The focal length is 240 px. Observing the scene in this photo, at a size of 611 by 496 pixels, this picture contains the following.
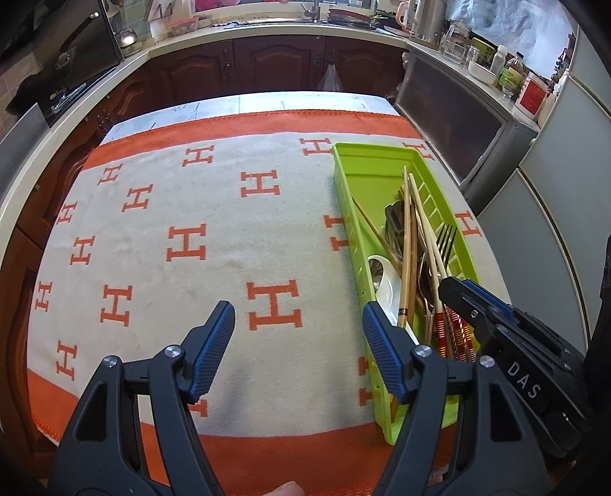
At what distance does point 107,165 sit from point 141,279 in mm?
274

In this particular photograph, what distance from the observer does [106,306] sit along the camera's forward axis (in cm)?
18.4

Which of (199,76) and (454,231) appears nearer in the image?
(454,231)

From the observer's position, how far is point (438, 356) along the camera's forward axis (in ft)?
0.221

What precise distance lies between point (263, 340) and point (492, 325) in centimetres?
17.0

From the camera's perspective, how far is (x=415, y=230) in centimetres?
20.7

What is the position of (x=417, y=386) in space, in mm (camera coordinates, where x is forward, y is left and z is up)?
(60, -40, -50)

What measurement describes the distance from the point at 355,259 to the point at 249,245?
0.105 meters

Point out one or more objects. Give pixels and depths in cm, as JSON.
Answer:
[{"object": "tabletop", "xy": [244, 101], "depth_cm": 40.8}, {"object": "cream blanket", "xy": [228, 237], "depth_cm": 23.7}]

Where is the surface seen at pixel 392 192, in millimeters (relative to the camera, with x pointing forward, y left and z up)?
(281, -119, 61)

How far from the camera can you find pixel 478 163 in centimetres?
51.8

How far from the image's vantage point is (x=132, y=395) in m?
0.059

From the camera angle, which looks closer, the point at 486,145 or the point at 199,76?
the point at 486,145

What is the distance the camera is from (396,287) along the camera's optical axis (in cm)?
20.4

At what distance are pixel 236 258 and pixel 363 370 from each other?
0.158 metres

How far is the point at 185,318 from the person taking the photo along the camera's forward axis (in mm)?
190

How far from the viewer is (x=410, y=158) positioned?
273mm

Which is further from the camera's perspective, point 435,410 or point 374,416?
point 374,416
